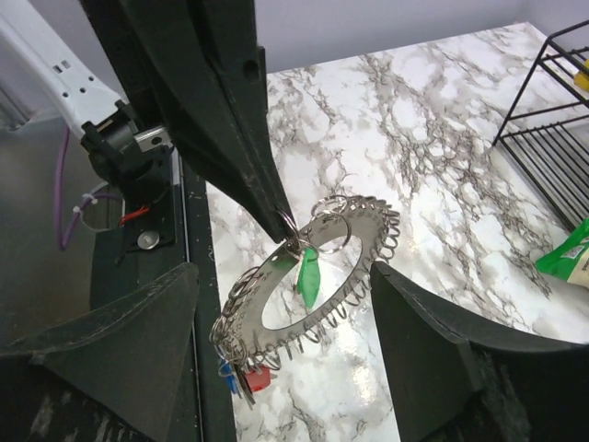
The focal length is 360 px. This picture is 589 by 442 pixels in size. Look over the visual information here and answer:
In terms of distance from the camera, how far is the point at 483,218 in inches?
19.05

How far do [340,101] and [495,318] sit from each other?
430 millimetres

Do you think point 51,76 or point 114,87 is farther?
point 114,87

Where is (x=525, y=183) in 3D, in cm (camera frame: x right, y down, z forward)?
(32.7, -5.6, 51.1)

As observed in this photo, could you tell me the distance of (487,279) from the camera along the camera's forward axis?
434mm

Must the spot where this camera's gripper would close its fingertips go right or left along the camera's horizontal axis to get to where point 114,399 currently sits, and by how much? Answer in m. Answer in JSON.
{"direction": "left", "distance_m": 0.036}

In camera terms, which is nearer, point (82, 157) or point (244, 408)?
point (244, 408)

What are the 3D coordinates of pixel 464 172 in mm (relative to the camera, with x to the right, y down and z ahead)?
(247, -74, 532)

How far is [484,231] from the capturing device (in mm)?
472

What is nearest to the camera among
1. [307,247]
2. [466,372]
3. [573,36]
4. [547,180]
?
[466,372]

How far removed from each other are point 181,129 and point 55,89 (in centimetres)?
31.8

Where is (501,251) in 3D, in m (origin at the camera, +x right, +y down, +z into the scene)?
(0.258, 0.036, 0.453)

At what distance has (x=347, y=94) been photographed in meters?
0.656

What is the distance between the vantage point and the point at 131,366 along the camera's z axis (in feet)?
0.295

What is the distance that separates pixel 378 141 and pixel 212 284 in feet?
1.117

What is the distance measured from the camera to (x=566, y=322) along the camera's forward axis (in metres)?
0.398

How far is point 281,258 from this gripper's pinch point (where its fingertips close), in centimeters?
3.4

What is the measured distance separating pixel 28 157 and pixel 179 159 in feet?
0.907

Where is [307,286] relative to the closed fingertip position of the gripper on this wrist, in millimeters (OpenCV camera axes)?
(12, 13, 39)

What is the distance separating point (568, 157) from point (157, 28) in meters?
0.609

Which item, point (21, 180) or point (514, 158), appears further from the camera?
point (21, 180)

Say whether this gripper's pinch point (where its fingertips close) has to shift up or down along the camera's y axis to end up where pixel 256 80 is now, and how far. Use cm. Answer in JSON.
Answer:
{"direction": "up", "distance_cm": 8.3}

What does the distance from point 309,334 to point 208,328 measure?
0.121 meters

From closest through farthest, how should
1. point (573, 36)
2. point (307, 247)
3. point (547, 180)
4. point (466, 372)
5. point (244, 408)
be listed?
1. point (466, 372)
2. point (307, 247)
3. point (244, 408)
4. point (547, 180)
5. point (573, 36)

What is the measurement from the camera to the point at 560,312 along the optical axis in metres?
0.405

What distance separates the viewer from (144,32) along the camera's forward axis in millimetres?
130

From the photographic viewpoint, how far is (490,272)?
43.9 centimetres
